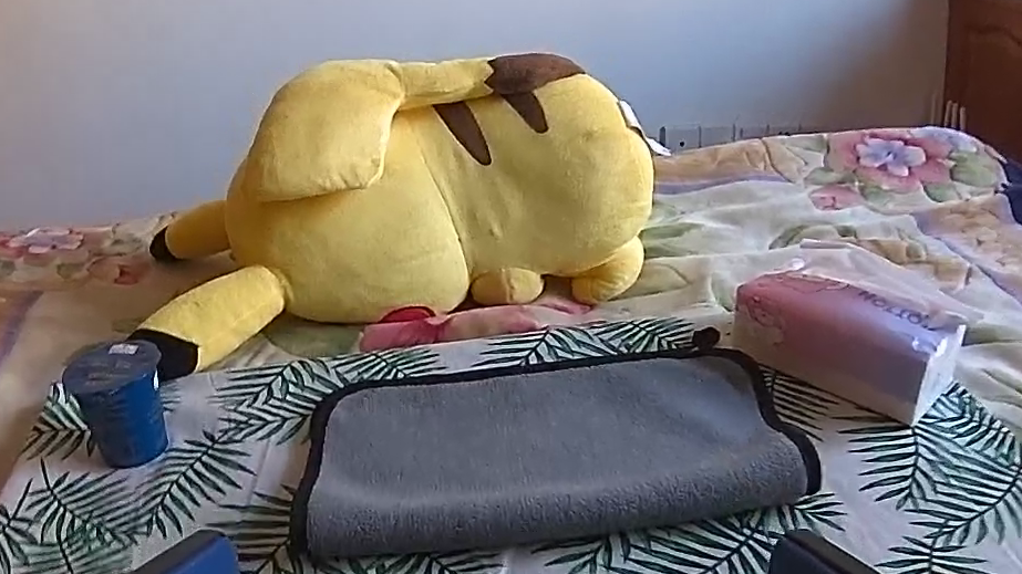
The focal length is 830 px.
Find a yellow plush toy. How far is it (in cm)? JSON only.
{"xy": [388, 187], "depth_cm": 65.2}
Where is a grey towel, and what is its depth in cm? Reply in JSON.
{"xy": [633, 441], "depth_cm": 48.2}
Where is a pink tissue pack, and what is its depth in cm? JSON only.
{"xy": [874, 346], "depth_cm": 49.5}
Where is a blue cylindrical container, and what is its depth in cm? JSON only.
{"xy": [111, 382], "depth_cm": 46.4}
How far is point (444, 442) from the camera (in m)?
0.49
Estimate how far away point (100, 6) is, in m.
1.42
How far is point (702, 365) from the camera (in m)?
0.56
